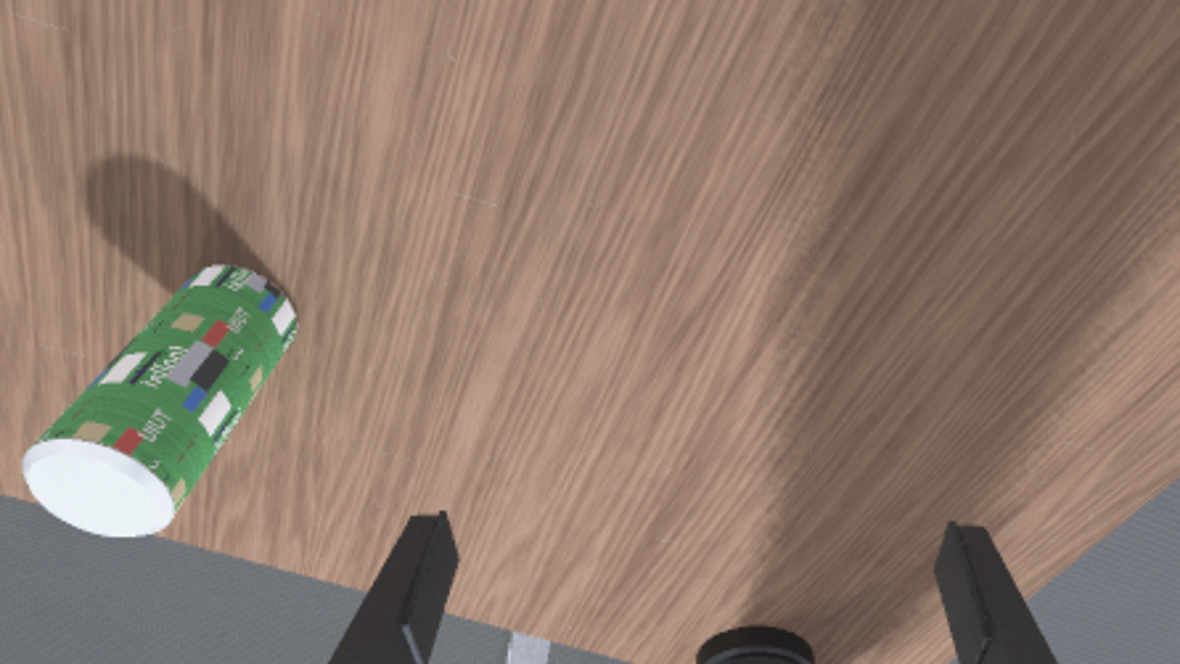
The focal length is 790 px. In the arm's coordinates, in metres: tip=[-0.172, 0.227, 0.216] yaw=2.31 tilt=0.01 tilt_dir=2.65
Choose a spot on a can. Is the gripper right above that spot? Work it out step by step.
Can: at (162, 406)
Spot straight below the gripper: (695, 113)
Gap right in the picture ≈ -0.209 m
Gap up in the picture ≈ -0.078 m
Picture right, in the arm's axes = (cos(yaw), sin(yaw)) = (cos(2.31), sin(2.31)) = (-0.674, 0.739)
Picture up, in the arm's axes = (-sin(yaw), cos(yaw)) = (-0.739, -0.674)
Move = gap right × picture right + gap up × picture up = -0.209 × (-0.674, 0.739) + (-0.078) × (-0.739, -0.674) = (0.199, -0.102) m
Target = tip + move = (-0.172, 0.227) + (0.199, -0.102) = (0.027, 0.125) m
Length of the move = √(0.199² + (-0.102)²) = 0.224 m
Lined up (within 0.02 m)? 0.224 ≥ 0.02, so no
